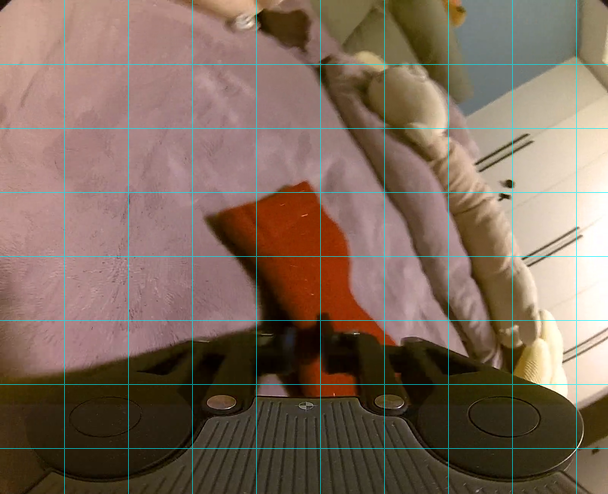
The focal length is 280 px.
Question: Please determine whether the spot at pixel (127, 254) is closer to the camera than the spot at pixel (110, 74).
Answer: Yes.

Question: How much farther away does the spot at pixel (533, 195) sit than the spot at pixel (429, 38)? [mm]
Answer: 670 millimetres.

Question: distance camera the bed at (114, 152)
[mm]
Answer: 112 millimetres.

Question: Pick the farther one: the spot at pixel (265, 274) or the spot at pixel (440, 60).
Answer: The spot at pixel (440, 60).

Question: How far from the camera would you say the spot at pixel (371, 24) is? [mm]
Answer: 761 millimetres.

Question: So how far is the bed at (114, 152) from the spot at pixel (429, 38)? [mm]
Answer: 1248 millimetres.

